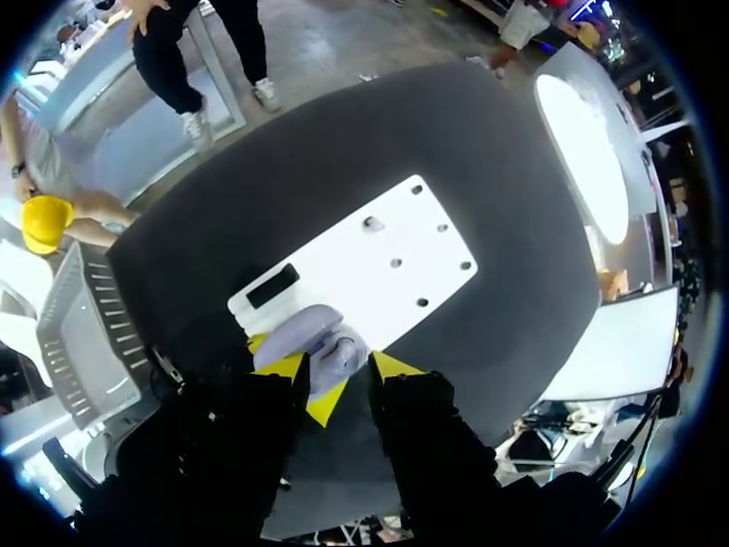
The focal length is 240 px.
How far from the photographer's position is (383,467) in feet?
0.89

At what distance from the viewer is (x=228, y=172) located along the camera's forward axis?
0.27m

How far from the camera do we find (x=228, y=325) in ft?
0.87

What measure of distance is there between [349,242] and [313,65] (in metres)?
1.40

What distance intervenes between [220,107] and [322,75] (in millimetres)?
636

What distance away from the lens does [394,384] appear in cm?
8.4

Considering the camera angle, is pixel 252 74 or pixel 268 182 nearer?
pixel 268 182

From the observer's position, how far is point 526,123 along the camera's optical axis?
0.33 metres

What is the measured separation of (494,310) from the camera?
0.30 metres

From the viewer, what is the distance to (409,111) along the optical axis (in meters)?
0.30

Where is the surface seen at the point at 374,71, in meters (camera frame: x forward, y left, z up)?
(1.087, -0.145, 1.173)

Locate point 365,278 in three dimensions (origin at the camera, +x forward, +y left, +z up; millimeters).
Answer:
(280, -18, -13)

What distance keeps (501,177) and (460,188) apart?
9.4 cm

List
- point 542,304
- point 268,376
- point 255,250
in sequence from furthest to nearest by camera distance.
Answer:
point 542,304 > point 255,250 > point 268,376

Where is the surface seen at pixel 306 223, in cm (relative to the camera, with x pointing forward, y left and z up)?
(28.2, 5.1, 5.1)

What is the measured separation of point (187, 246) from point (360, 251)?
0.739ft

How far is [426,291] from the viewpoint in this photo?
0.29m

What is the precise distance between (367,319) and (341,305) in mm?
35

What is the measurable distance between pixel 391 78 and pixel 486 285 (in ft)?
1.19

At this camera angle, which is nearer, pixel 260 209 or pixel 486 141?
pixel 260 209

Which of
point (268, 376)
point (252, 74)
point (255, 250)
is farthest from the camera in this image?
point (252, 74)

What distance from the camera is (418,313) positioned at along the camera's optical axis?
0.29m
